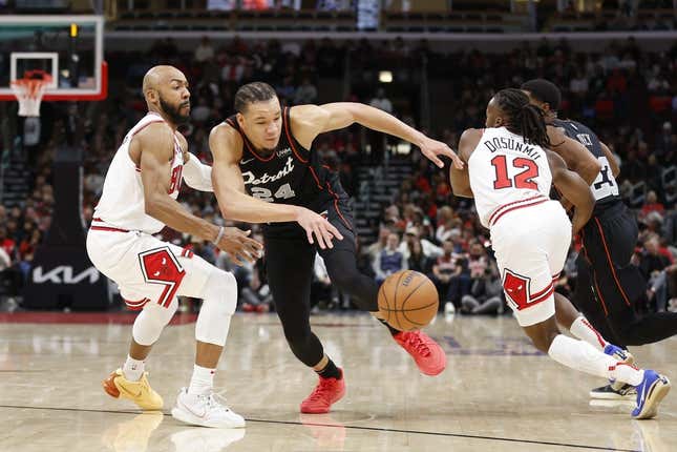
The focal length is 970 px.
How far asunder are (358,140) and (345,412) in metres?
15.0

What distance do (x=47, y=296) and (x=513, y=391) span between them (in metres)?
9.34

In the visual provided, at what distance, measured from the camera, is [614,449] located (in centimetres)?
417

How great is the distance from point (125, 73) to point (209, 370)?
19.7 meters

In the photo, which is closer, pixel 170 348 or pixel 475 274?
pixel 170 348

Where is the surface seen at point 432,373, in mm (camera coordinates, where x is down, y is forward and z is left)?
(803, 5266, -515)

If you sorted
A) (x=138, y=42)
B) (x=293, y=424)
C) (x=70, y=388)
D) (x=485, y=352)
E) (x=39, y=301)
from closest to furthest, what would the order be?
(x=293, y=424)
(x=70, y=388)
(x=485, y=352)
(x=39, y=301)
(x=138, y=42)

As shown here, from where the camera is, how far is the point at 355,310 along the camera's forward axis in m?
14.9

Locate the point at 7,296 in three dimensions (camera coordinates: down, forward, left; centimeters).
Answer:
(109, 1491, 510)

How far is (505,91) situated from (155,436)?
2624mm

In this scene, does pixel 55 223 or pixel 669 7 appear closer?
pixel 55 223

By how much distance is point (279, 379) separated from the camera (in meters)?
6.64

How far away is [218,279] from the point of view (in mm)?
4965

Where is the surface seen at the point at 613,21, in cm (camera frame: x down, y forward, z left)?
(-513, 2430, -691)

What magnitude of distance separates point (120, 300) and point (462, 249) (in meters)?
5.23

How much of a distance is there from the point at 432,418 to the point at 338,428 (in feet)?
1.84

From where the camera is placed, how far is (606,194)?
234 inches

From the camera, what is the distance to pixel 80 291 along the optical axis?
45.2 feet

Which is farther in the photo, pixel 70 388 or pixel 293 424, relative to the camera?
pixel 70 388

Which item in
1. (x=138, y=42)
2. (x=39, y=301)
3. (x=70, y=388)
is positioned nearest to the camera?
(x=70, y=388)

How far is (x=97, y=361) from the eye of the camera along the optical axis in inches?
302

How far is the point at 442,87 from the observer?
23.3 meters

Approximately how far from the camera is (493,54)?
23.6 m
